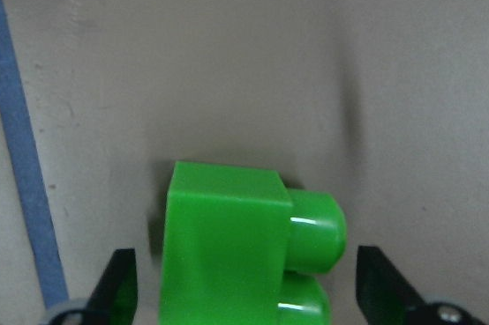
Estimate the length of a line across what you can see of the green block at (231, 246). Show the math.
True span ≈ 5.8 cm
Opposite edges: (164, 242), (341, 254)
Span in the image = sqrt((341 - 164)^2 + (254 - 242)^2) = 177 px
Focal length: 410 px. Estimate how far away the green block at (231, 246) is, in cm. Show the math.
Depth = focal length * true span / span in the image = 410 * 5.8 / 177 = 13.4 cm
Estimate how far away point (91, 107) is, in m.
0.149
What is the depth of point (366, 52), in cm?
14.6
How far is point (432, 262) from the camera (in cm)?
16.2
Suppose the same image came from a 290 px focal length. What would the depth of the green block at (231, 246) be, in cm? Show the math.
Depth = focal length * true span / span in the image = 290 * 5.8 / 177 = 9.5 cm
